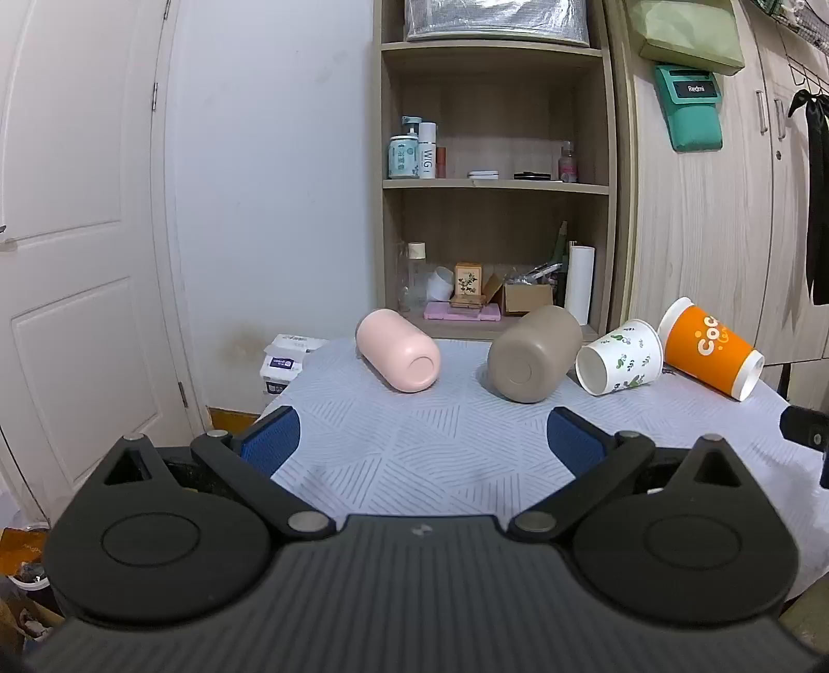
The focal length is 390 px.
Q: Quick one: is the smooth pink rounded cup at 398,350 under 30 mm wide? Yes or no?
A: No
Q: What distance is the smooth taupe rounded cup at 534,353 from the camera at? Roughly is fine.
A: Roughly 327 mm.
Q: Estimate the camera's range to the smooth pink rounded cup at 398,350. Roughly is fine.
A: Its depth is about 361 mm.
